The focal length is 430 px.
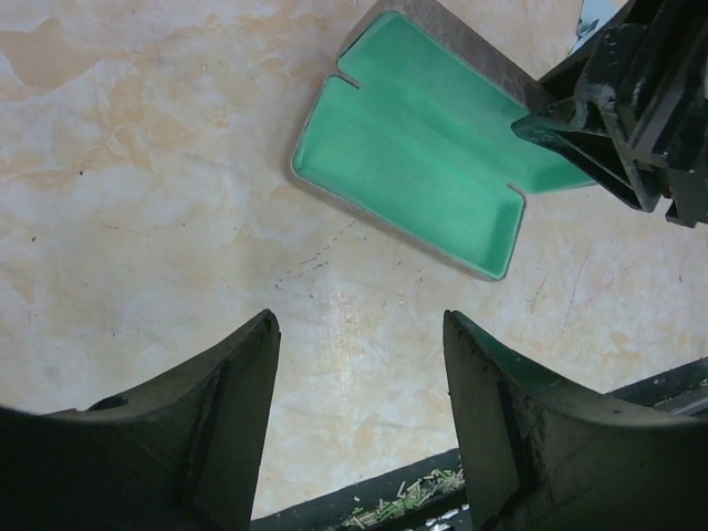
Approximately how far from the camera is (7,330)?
186 millimetres

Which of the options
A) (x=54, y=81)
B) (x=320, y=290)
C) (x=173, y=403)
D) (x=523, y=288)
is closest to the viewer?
(x=173, y=403)

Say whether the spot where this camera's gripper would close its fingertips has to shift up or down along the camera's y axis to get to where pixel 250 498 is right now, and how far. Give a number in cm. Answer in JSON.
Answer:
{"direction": "down", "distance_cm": 4.2}

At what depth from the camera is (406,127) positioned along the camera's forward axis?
0.265 meters

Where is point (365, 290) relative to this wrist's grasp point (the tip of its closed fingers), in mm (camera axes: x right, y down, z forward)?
(3, -4, 114)

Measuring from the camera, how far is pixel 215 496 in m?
0.086

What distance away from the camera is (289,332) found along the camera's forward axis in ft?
0.796

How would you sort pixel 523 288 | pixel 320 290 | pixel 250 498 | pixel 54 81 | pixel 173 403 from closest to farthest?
1. pixel 173 403
2. pixel 250 498
3. pixel 54 81
4. pixel 320 290
5. pixel 523 288

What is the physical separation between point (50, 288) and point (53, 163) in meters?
0.056

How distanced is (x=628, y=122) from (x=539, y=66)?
0.244m

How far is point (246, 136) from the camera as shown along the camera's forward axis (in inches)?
9.07

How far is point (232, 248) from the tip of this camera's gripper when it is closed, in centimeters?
10.8

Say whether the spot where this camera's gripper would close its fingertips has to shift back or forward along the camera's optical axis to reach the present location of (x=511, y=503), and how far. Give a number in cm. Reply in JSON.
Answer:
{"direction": "back", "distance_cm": 6.7}

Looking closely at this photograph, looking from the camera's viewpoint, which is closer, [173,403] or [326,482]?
[173,403]

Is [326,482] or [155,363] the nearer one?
[155,363]

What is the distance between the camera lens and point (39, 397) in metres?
0.192

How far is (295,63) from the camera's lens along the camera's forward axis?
9.51 inches

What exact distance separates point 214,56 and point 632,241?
366mm

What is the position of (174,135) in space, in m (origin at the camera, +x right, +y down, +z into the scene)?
(-0.093, -0.065, 0.215)

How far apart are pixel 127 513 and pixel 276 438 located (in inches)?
7.50

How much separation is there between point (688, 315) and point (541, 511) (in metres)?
0.458

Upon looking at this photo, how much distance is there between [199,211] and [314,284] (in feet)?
0.242

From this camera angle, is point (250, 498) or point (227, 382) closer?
point (227, 382)

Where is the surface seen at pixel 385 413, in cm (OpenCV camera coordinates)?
(1.6, 9.2, 27.1)

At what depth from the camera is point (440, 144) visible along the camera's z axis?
272mm

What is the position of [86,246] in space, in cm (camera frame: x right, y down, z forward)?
(-12.7, -0.9, 19.9)

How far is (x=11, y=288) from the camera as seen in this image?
7.34 inches
